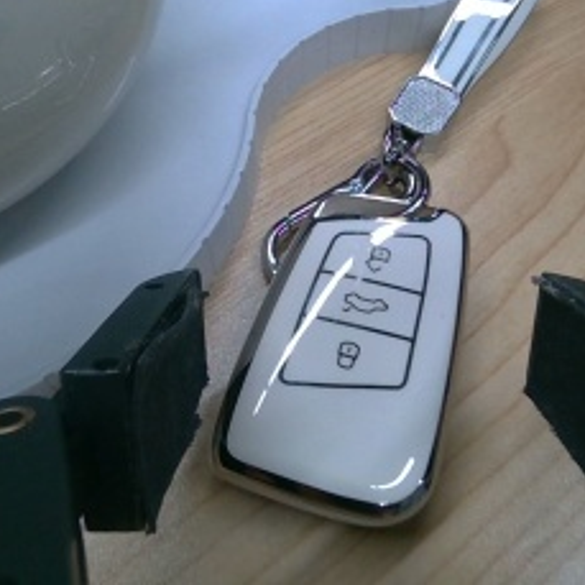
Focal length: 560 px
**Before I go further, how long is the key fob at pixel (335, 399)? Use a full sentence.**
Based on the photo, the length of the key fob at pixel (335, 399) is estimated at 5.8 centimeters.

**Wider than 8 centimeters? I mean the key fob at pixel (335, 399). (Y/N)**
N

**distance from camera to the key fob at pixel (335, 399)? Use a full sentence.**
The key fob at pixel (335, 399) is at a depth of 9.9 centimeters.

